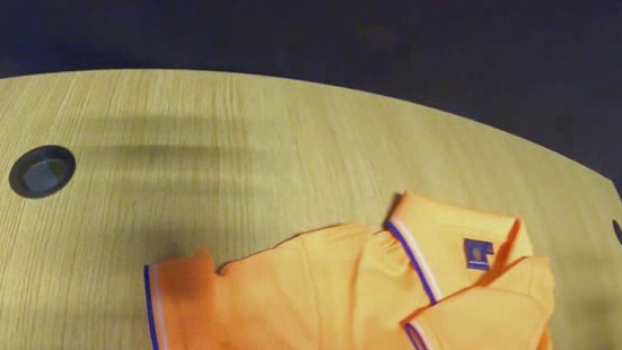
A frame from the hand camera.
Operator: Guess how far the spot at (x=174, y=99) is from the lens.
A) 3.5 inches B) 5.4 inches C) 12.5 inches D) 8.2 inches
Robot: C) 12.5 inches
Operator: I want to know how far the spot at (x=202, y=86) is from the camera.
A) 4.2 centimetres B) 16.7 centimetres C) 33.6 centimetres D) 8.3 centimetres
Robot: C) 33.6 centimetres
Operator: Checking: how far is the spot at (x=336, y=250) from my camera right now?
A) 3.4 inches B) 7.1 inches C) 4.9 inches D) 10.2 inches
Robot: D) 10.2 inches
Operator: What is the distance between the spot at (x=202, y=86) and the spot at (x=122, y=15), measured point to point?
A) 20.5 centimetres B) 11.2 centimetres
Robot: B) 11.2 centimetres
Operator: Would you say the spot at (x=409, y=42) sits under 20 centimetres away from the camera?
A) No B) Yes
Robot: A) No
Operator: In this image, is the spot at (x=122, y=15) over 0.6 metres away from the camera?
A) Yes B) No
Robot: B) No
